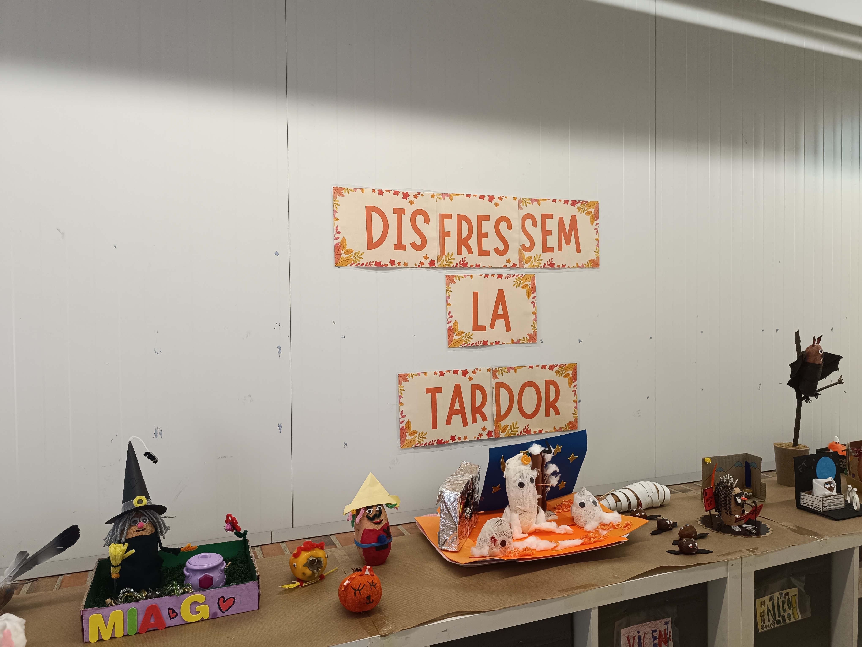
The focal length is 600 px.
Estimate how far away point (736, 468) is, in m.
1.636
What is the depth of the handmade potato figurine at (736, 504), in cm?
148.9
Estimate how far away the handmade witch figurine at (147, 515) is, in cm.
113.8
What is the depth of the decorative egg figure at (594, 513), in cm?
145.6
